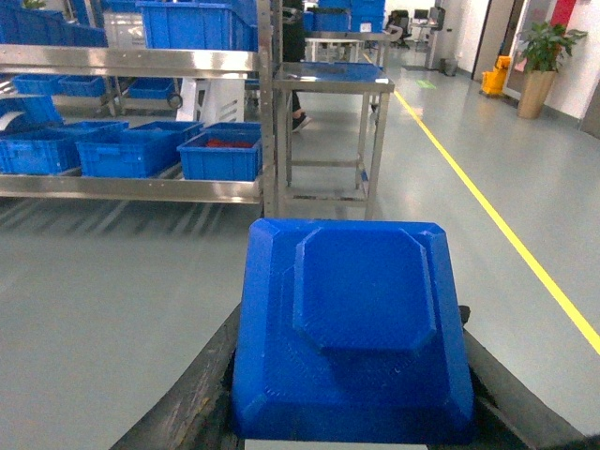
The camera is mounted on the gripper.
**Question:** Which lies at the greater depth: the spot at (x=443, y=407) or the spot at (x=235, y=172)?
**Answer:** spot at (x=235, y=172)

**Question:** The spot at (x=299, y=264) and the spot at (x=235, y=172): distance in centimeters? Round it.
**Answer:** 175

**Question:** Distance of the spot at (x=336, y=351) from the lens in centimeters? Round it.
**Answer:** 6

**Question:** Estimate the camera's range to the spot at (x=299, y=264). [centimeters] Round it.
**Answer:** 7

